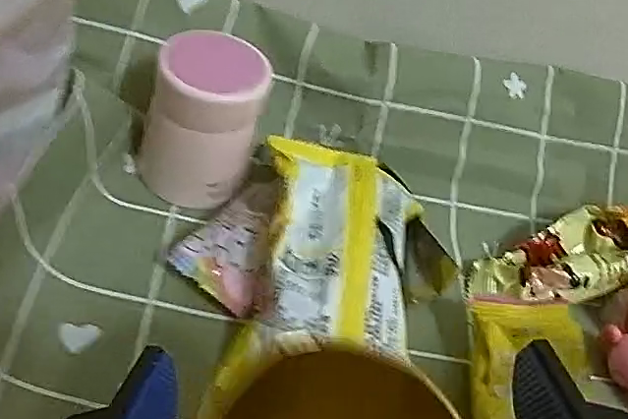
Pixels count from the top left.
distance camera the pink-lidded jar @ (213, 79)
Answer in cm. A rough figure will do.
24 cm.
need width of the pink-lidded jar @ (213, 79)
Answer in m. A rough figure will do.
0.05 m.
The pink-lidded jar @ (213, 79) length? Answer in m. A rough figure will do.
0.08 m.
